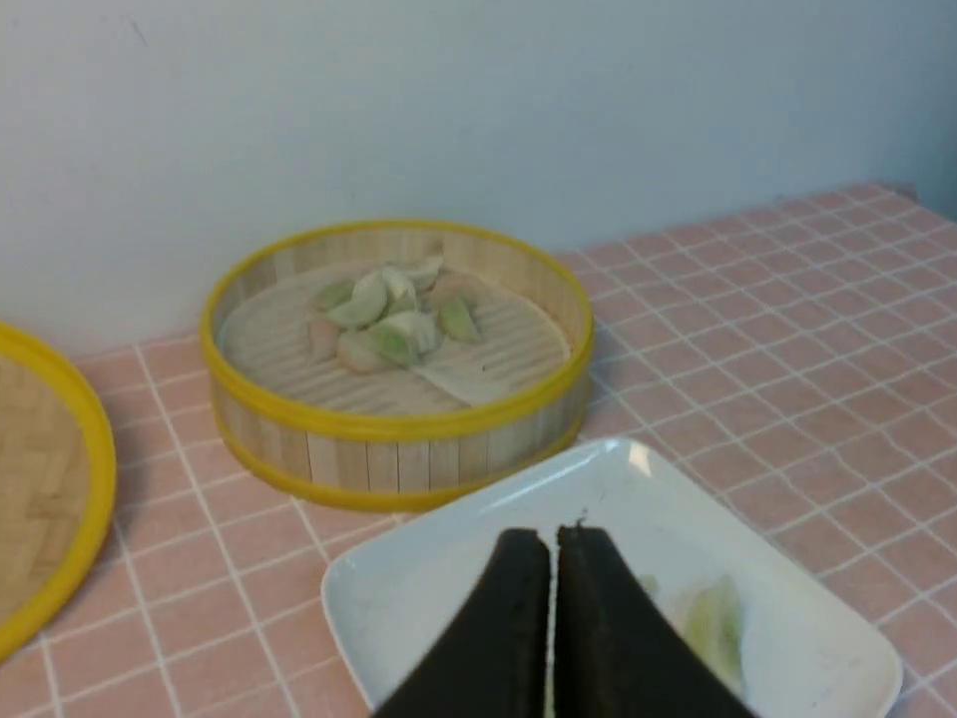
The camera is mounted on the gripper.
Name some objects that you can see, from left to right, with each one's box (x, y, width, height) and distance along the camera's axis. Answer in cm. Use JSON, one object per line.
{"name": "woven bamboo tray", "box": [201, 220, 393, 290], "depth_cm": 51.2}
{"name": "green vegetable piece", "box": [311, 280, 43, 33], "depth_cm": 63.7}
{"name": "white cutting board", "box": [321, 439, 581, 279], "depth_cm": 47.1}
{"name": "green vegetable piece", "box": [326, 272, 63, 58], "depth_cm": 63.2}
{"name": "green vegetable piece", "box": [366, 323, 54, 43], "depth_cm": 60.5}
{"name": "green vegetable piece", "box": [378, 312, 65, 47], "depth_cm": 62.6}
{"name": "green vegetable piece", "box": [438, 295, 43, 49], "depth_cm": 64.6}

